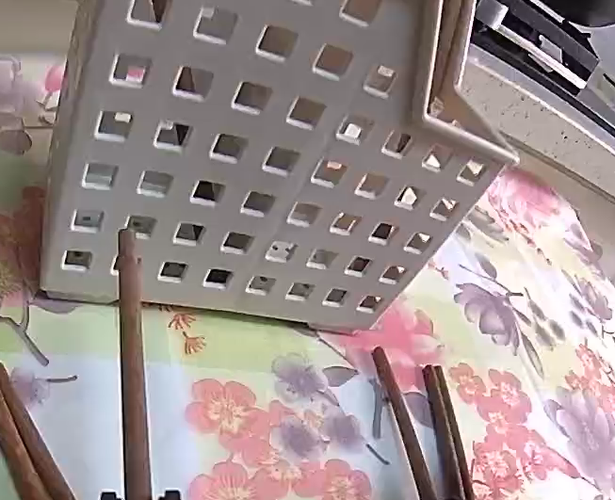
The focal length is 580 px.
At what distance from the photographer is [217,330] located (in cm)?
22.1

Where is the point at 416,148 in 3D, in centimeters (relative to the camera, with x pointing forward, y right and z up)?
(18.5, 3.6, 3.3)

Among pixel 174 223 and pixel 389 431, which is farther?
pixel 389 431

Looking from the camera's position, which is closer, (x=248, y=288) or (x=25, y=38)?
(x=248, y=288)

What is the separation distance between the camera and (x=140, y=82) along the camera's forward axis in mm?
145

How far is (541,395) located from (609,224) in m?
0.367

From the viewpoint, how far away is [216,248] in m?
0.196

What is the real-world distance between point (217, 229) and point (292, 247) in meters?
0.031

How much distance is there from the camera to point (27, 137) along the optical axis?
0.841 feet

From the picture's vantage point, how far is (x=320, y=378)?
0.754 feet

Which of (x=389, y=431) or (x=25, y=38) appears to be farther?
(x=25, y=38)

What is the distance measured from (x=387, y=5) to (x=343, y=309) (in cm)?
12.9

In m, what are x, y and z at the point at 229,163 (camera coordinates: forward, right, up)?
(0.172, -0.022, 0.026)

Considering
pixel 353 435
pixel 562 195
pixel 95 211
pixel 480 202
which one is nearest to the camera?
pixel 95 211

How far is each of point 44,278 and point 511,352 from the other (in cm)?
25.5

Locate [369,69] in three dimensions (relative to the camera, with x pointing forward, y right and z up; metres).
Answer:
(0.160, 0.020, 0.051)

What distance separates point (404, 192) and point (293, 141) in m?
0.050

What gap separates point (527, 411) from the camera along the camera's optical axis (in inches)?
11.44

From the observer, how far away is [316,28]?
147 millimetres

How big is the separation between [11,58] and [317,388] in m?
0.257

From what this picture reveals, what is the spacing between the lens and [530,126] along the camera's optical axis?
43.2 cm

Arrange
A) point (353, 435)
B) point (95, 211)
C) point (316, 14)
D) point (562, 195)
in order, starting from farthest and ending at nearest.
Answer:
point (562, 195) → point (353, 435) → point (95, 211) → point (316, 14)

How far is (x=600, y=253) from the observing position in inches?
24.83
